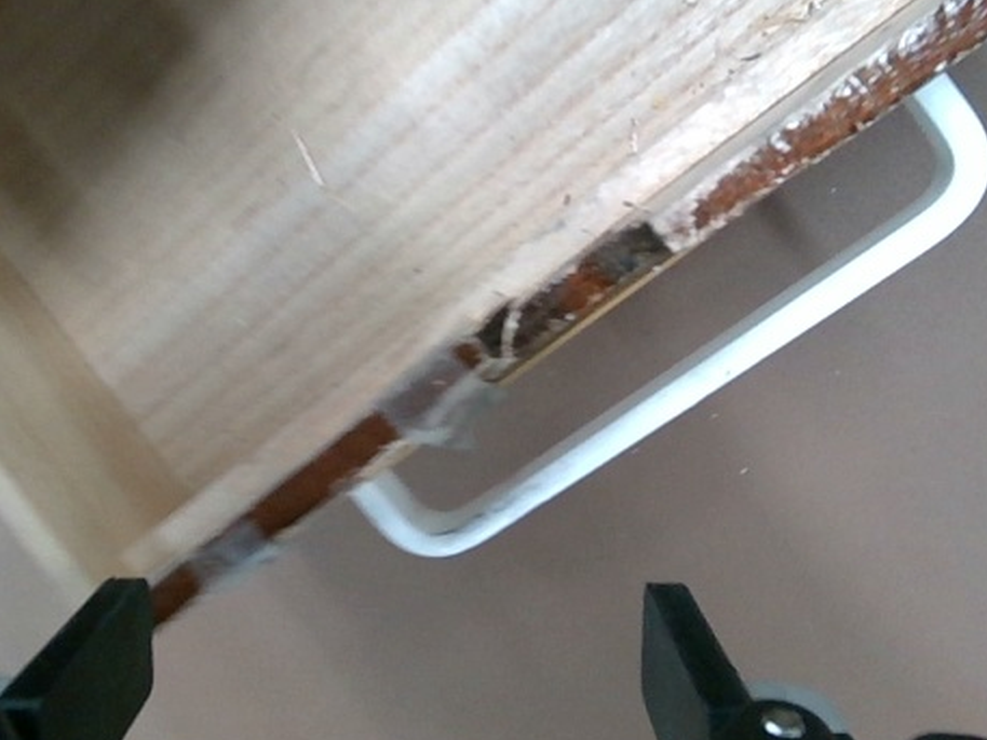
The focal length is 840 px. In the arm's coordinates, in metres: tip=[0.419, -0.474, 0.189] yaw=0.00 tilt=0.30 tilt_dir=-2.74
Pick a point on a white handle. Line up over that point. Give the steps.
White handle: pixel (435, 533)
Going straight down, the gripper lands at: (476, 485)
Error right in the image ≈ -0.009 m
Error up in the image ≈ -0.009 m
Image right, in the arm's axes = (cos(yaw), sin(yaw)) = (cos(0.00), sin(0.00)) = (1.000, 0.000)
Image up, in the arm's axes = (-sin(yaw), cos(yaw)) = (0.000, 1.000)
Move = error right · image right + error up · image up = -0.009 · (1.000, 0.000) + (-0.009) · (0.000, 1.000) = (-0.009, -0.009) m
Goal = tip + move = (0.419, -0.474) + (-0.009, -0.009) = (0.410, -0.483) m
Length of the move = √((-0.009)² + (-0.009)²) = 0.013 m
Lined up to begin with (within 0.02 m)? 0.013 < 0.02, so yes
